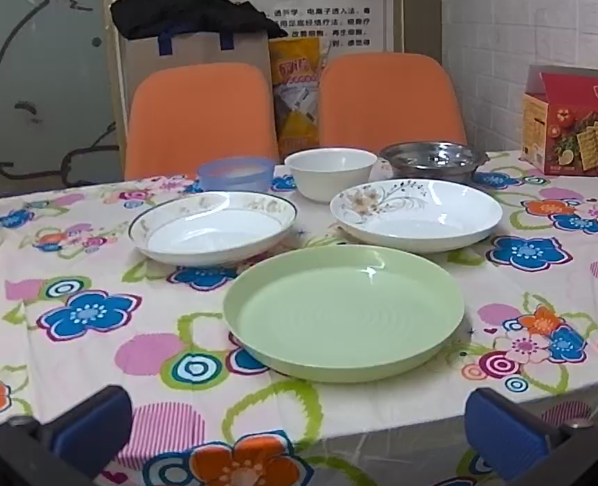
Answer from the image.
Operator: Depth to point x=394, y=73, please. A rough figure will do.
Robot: 122 cm
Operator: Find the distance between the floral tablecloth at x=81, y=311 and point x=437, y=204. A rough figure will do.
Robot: 40 cm
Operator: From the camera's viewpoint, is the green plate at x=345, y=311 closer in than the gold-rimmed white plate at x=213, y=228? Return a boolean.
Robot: true
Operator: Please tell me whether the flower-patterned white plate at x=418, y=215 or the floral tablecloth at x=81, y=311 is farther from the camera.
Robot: the flower-patterned white plate
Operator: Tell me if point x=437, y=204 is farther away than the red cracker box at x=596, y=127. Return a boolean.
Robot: false
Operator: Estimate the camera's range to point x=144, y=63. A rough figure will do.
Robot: 138 cm
